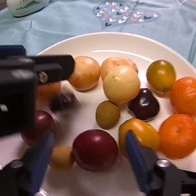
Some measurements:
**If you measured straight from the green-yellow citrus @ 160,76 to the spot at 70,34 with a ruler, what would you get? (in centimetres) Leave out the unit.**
20.3

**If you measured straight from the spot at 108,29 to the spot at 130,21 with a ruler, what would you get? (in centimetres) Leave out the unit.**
6.2

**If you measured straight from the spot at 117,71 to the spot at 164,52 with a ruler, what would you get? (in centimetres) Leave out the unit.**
9.9

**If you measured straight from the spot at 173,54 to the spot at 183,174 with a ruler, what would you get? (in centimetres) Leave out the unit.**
16.8

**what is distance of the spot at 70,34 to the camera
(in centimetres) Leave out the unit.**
29.0

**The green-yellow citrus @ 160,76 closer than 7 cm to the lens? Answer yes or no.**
No

